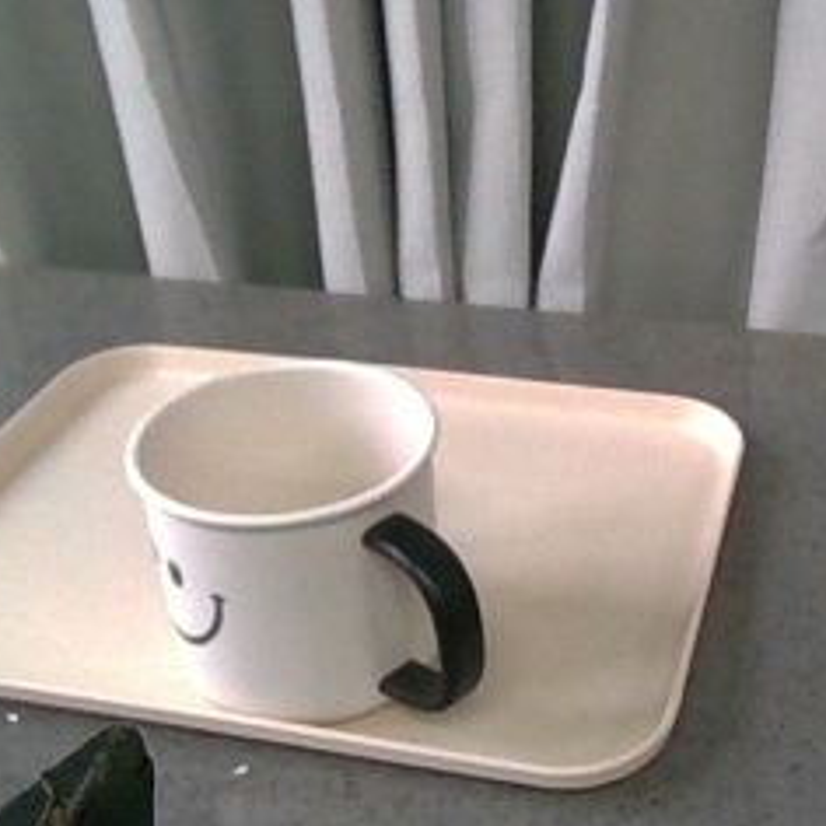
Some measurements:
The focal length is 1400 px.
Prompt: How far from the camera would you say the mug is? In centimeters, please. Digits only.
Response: 46.5

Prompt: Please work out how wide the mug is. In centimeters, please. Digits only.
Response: 8.7

